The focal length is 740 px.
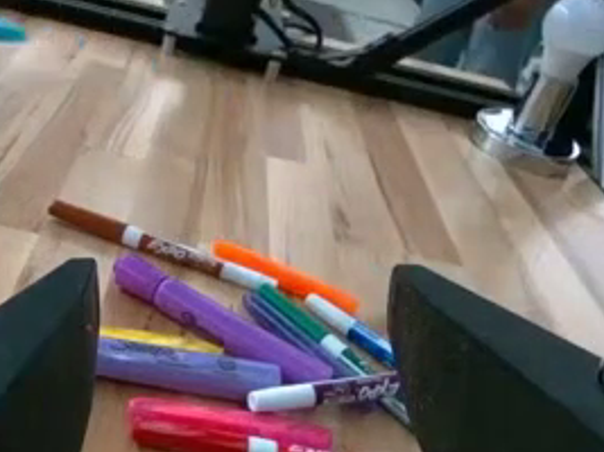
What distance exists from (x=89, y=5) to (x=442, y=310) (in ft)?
2.33

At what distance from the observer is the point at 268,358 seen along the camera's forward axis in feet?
1.14

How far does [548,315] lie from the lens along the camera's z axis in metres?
0.48

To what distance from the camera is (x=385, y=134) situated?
0.68 meters

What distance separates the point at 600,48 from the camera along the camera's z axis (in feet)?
2.20

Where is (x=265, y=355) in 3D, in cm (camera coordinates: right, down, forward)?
(-1.8, 6.0, 34.6)

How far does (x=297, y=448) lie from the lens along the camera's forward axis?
0.987 feet

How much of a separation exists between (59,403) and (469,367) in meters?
0.05

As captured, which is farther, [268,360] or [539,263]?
[539,263]

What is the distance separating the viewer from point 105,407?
303 millimetres

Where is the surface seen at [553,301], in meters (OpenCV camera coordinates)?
(0.157, 0.047, 0.501)

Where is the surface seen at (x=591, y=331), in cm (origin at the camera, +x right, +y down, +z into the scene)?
(17.3, 6.3, 48.0)

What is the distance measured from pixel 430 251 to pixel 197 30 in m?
0.35

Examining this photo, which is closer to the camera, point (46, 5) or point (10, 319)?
point (10, 319)

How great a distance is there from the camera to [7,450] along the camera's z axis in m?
0.06

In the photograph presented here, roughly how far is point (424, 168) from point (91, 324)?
0.56 meters

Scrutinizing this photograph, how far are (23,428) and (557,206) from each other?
0.62 m

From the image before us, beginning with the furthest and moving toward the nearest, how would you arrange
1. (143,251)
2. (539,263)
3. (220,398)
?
(539,263), (143,251), (220,398)

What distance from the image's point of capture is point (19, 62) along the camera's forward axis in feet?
1.93

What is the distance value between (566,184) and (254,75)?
1.000ft

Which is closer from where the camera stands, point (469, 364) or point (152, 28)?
point (469, 364)

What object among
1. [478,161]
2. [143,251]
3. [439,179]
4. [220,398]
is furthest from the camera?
[478,161]

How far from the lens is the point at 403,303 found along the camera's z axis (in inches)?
4.20
